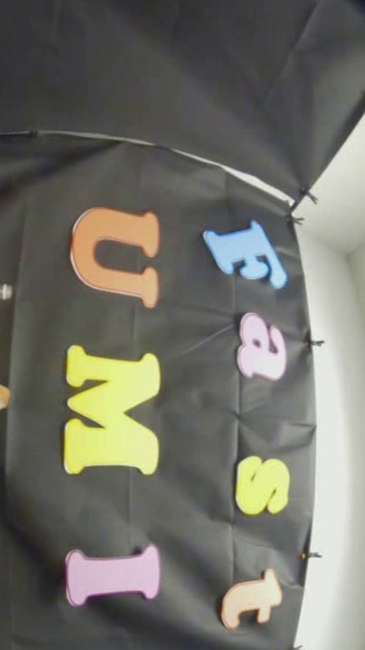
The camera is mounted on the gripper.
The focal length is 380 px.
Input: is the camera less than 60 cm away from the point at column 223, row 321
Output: no
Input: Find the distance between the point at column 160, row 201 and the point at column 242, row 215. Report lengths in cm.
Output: 41.5
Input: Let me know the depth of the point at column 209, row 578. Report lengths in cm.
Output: 89.4
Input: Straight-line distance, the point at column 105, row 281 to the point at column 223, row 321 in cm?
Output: 44.6
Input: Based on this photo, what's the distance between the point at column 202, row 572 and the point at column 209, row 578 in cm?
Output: 3.5
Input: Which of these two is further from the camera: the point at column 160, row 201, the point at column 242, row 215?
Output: point at column 242, row 215
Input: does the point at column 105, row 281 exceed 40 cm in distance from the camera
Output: yes
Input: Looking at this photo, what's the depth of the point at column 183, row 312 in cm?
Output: 115.1
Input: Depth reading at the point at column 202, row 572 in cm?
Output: 89.2
